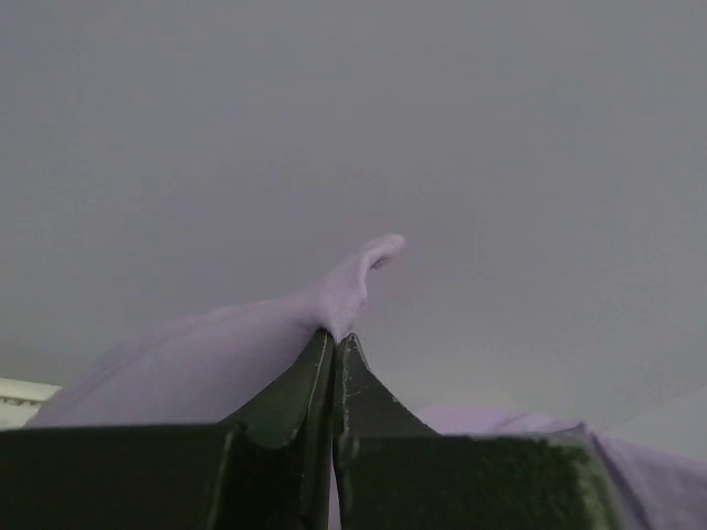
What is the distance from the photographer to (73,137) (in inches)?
11.11

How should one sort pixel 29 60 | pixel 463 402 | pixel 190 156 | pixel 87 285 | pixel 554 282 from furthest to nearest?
1. pixel 463 402
2. pixel 554 282
3. pixel 87 285
4. pixel 190 156
5. pixel 29 60

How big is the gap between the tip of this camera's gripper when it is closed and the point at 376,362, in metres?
0.41

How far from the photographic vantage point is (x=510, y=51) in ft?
0.88

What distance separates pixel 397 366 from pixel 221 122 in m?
0.38

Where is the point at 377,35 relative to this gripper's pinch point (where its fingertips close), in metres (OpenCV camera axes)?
(0.018, -0.163, 0.106)

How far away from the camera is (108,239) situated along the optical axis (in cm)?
35.1

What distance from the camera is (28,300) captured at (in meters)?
0.40

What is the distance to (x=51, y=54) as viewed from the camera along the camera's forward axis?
24.4 centimetres

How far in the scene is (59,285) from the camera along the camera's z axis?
387 millimetres

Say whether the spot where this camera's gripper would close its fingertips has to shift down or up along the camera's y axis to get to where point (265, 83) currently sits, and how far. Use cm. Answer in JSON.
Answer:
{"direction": "up", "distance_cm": 14.1}

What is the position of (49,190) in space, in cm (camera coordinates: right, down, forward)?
(-22.8, -5.7, 31.1)

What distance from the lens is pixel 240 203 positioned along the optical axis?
33.7cm

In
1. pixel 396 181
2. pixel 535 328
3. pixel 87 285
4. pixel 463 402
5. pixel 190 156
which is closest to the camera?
pixel 190 156

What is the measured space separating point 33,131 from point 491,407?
68.3 centimetres

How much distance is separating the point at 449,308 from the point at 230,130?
0.29 m

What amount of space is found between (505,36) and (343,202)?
160 mm

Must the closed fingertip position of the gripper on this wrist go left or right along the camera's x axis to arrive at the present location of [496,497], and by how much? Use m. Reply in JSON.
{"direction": "right", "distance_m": 0.018}

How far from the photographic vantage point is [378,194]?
344mm

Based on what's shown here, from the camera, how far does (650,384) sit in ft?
2.30

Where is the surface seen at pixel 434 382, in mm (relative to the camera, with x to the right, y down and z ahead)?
(105, 162, 610)

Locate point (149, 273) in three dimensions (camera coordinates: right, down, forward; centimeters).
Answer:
(-19.0, 0.4, 38.6)

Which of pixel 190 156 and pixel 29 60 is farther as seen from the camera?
pixel 190 156

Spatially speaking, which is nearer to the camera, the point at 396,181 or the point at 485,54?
the point at 485,54

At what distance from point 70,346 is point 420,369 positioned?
1.354ft

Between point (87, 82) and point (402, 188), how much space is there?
0.22 metres
